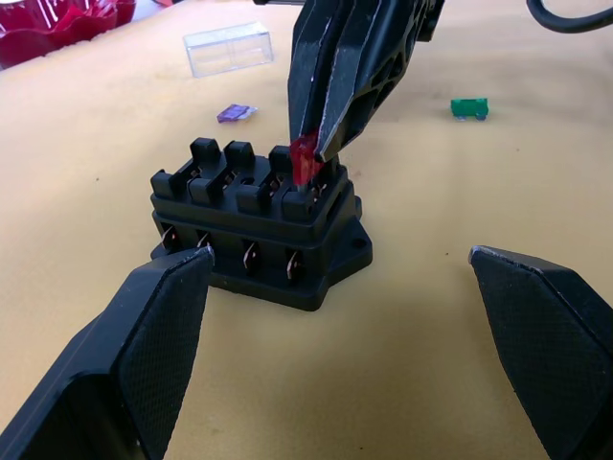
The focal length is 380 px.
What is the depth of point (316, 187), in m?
0.118
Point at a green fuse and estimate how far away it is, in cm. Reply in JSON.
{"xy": [463, 107], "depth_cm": 20.2}
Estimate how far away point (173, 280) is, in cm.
7.6
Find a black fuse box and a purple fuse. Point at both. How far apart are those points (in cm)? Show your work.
Black fuse box: pixel (283, 243), depth ≈ 11.6 cm
Purple fuse: pixel (235, 112), depth ≈ 23.2 cm
Offset across the image ≈ 8.2 cm
Depth offset = 23.2 − 11.6 = 11.6 cm
Distance = √(offset across the image² + depth offset²) = √(8.2² + 11.6²) = 14.2 cm
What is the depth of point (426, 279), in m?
0.122
